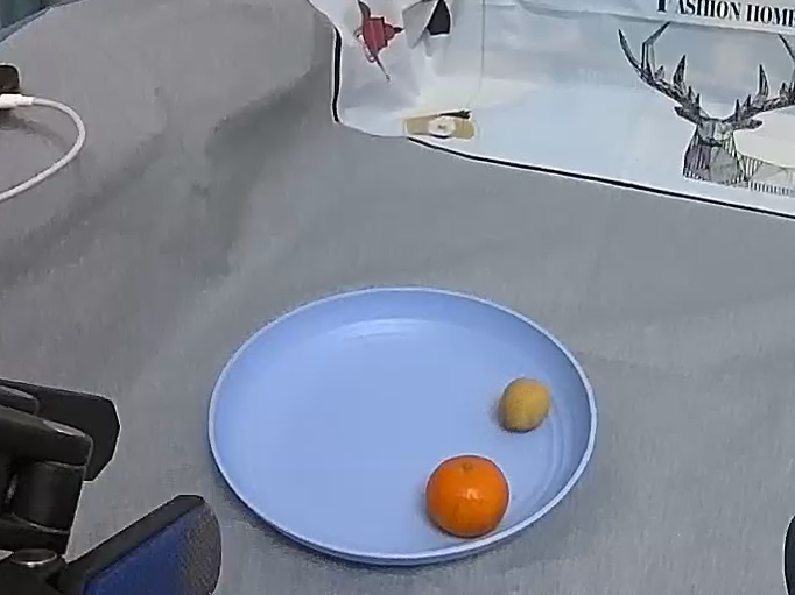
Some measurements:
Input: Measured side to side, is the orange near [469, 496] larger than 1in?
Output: yes
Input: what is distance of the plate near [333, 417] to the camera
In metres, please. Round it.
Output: 0.45m, roughly.
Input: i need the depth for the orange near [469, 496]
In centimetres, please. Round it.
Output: 38cm from the camera.
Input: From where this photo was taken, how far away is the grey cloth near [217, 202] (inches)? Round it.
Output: 21in from the camera.
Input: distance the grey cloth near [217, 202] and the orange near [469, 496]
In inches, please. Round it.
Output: Roughly 11in in a straight line.
